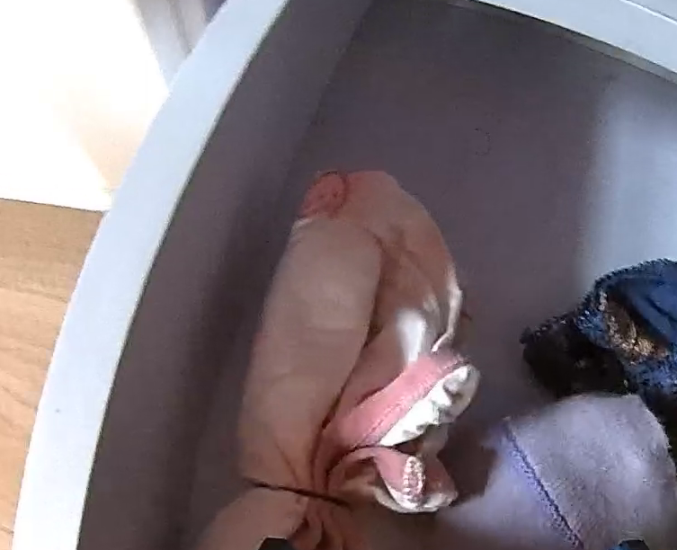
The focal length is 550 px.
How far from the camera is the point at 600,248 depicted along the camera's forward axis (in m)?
0.219

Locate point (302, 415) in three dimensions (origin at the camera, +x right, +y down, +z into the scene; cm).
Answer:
(-1.1, 3.9, 15.3)

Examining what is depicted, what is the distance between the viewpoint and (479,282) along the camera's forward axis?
0.215m

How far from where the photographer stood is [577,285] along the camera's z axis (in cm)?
21.3

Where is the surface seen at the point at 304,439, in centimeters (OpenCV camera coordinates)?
(-1.0, 4.6, 15.1)

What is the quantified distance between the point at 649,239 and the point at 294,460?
181 millimetres

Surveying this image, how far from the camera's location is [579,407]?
16.0cm

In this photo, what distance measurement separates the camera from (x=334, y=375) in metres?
0.156

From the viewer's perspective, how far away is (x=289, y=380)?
0.156 m

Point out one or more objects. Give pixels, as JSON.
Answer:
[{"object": "sock", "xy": [565, 518]}, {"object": "tied garment", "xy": [349, 419]}, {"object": "drawer", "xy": [115, 276]}]

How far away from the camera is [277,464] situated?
15.1 centimetres

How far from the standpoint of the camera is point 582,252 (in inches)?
8.59
